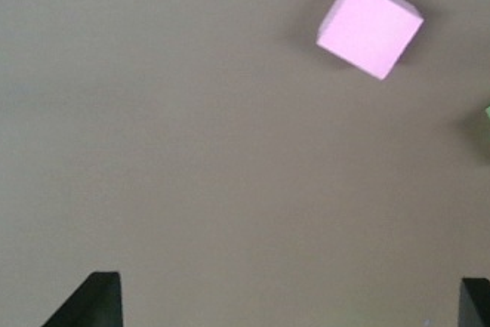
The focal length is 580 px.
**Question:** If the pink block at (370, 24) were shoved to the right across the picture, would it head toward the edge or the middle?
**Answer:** the edge

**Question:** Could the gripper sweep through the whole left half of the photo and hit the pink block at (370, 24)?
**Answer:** no

